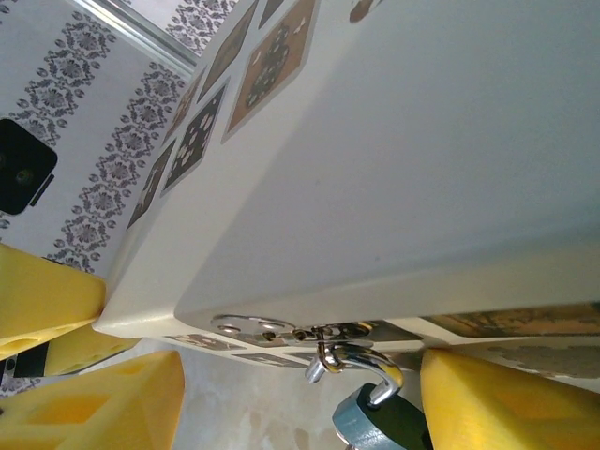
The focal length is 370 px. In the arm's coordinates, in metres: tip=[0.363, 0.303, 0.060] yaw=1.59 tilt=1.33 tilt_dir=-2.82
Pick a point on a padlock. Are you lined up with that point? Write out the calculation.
Padlock: pixel (390, 426)
Where the gripper would land if lowered vertically: (302, 368)
Offset right in the image ≈ 0.001 m
Offset up in the image ≈ -0.009 m
Image right, in the arm's axes = (cos(yaw), sin(yaw)) = (cos(1.59), sin(1.59)) = (-0.019, 1.000)
Image up, in the arm's axes = (-sin(yaw), cos(yaw)) = (-1.000, -0.019)
Move = offset right * image right + offset up * image up = 0.001 * (-0.019, 1.000) + (-0.009) * (-1.000, -0.019) = (0.009, 0.001) m
Goal = tip + move = (0.363, 0.303) + (0.009, 0.001) = (0.372, 0.304) m
Distance to move = sqrt(0.009^2 + 0.001^2) = 0.009 m
Lined up (within 0.02 m)? 0.009 < 0.02, so yes
